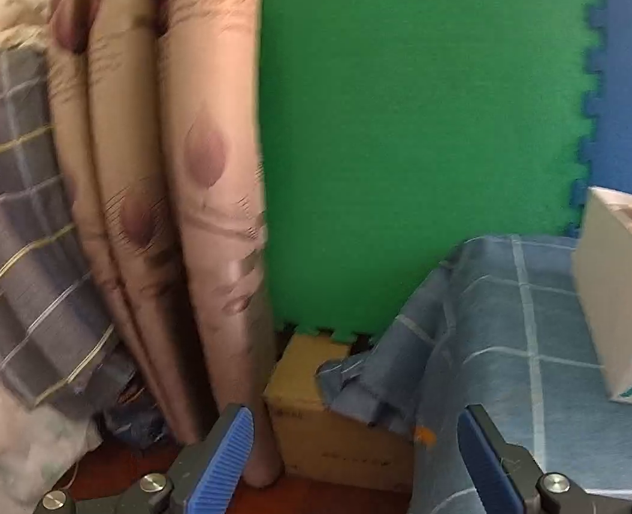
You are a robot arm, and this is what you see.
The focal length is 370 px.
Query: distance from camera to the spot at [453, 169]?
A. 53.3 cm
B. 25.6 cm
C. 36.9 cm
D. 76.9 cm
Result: A
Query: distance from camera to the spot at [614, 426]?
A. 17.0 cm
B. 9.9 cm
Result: A
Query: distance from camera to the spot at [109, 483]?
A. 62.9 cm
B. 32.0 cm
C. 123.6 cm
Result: A
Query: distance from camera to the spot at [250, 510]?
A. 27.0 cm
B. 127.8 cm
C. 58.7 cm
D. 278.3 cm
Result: C
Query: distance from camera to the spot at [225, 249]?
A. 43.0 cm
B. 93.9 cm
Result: A
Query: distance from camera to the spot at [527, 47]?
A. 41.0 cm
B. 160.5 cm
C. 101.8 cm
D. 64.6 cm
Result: A
